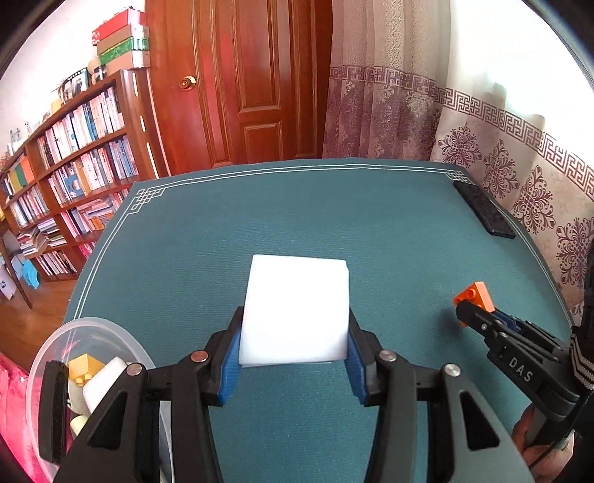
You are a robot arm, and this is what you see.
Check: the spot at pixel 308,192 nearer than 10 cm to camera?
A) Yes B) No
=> B) No
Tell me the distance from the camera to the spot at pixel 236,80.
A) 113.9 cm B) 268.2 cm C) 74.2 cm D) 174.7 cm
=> C) 74.2 cm
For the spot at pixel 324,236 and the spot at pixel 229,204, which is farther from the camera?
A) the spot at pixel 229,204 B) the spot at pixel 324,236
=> A) the spot at pixel 229,204
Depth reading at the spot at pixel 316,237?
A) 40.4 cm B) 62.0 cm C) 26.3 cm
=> C) 26.3 cm
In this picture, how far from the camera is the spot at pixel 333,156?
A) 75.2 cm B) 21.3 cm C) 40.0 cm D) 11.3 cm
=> A) 75.2 cm
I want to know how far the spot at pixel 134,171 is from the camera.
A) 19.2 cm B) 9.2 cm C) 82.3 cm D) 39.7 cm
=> C) 82.3 cm
